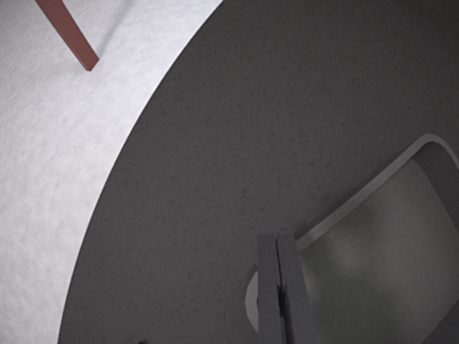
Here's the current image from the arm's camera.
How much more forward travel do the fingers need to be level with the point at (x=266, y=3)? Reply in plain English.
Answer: Close to 27.5 centimetres.
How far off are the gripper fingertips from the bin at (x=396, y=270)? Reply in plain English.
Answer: The gap is 17.1 centimetres.
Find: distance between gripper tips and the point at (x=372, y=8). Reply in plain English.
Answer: 44.7 centimetres, roughly.
